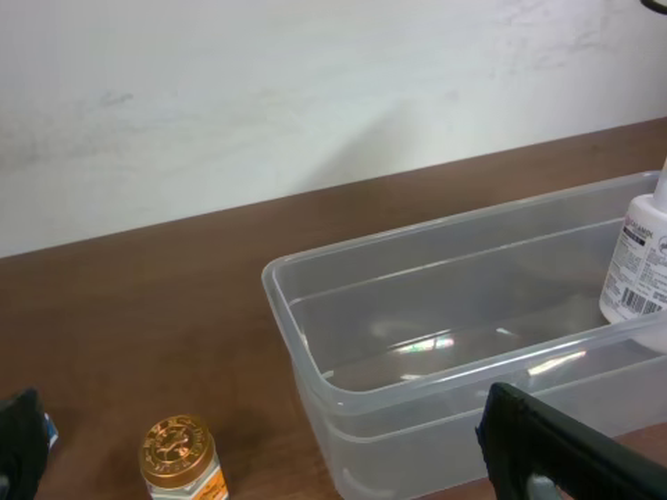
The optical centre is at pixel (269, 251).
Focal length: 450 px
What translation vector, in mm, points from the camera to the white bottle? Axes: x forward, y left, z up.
[268, -235, -9]
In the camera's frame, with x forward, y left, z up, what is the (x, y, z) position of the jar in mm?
[227, 44, -112]
